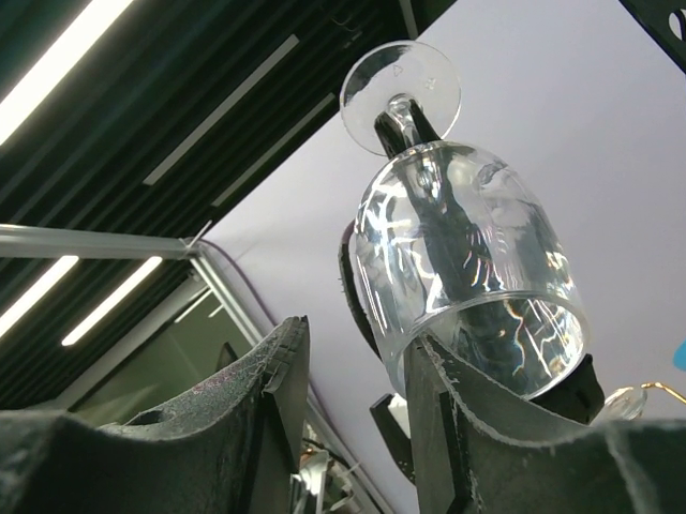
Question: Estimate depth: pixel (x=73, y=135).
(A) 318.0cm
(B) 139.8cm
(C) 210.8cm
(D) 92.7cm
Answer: C

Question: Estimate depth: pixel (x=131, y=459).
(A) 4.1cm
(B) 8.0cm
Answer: A

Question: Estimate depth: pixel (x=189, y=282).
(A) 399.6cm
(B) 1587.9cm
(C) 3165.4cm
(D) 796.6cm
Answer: A

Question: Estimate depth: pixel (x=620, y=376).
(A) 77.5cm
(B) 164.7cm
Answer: A

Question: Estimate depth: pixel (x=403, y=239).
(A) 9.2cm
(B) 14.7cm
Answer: B

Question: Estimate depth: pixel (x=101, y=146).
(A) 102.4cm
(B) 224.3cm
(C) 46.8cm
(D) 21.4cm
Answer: B

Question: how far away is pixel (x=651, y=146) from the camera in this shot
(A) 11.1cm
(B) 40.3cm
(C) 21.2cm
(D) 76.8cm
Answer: D

